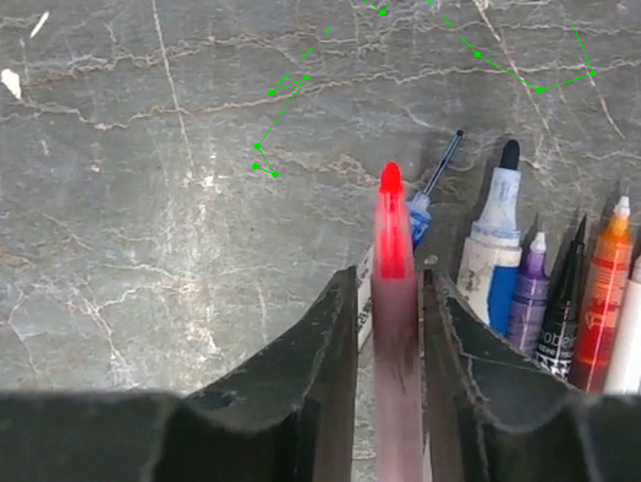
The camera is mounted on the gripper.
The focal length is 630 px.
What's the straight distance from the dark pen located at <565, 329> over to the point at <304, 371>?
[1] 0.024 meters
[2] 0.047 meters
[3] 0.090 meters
3
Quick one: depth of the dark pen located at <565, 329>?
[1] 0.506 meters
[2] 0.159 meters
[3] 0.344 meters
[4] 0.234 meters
2
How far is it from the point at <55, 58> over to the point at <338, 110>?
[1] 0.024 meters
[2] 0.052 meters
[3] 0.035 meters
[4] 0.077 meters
4
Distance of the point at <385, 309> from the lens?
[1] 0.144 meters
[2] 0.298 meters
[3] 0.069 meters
1
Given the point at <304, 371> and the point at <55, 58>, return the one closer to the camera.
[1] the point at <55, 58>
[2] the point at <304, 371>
2
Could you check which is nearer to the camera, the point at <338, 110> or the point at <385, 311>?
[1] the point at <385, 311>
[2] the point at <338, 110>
1
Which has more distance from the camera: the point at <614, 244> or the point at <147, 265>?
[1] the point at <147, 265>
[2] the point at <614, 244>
1
